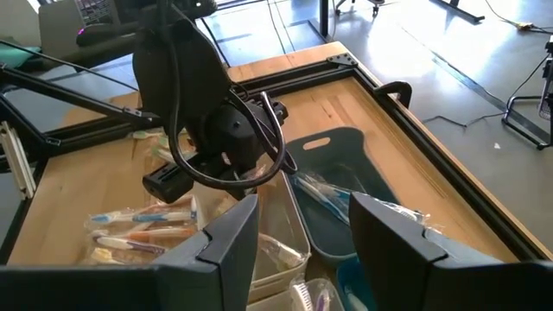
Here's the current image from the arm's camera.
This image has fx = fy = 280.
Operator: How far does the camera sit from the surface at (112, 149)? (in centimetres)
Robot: Depth: 59.7 cm.
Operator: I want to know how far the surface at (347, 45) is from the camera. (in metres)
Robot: That's 2.433 m.
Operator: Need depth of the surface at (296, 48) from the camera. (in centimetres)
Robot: Maybe 243.1 cm.
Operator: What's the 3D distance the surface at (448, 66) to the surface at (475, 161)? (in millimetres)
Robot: I'd say 953 mm.
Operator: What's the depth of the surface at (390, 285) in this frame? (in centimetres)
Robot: Around 7.5 cm.
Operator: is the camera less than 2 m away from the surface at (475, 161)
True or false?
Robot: True.
